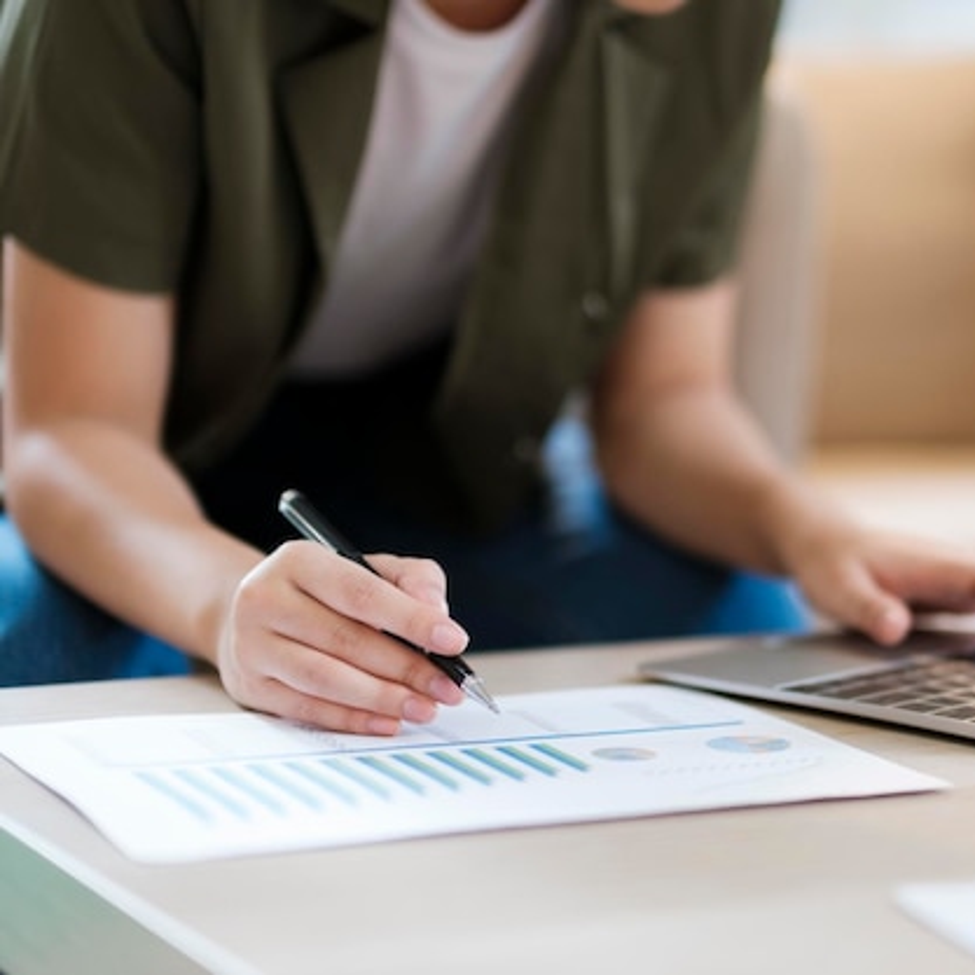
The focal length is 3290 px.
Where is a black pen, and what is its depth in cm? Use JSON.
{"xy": [351, 552], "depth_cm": 165.3}
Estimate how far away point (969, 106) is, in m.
3.59
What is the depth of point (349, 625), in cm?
161.7
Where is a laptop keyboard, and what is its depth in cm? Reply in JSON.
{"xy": [950, 686], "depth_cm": 175.2}
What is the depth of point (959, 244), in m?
3.56
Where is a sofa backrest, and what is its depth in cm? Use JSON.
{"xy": [917, 253], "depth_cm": 353.5}
